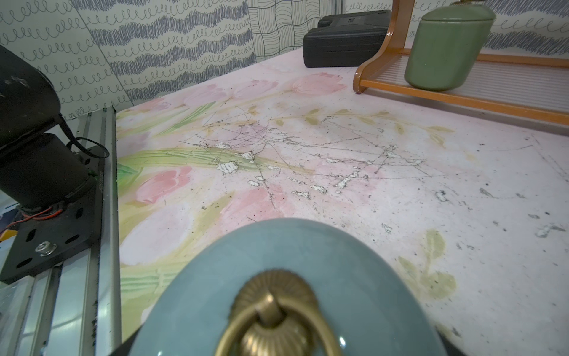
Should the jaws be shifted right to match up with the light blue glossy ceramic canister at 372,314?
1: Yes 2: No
1

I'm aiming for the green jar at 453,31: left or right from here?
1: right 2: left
1

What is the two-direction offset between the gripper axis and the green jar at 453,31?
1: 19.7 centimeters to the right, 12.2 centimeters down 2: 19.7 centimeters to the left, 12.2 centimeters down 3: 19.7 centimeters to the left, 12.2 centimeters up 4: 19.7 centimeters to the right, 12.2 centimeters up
4

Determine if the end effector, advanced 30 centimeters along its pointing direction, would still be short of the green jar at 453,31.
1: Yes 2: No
2

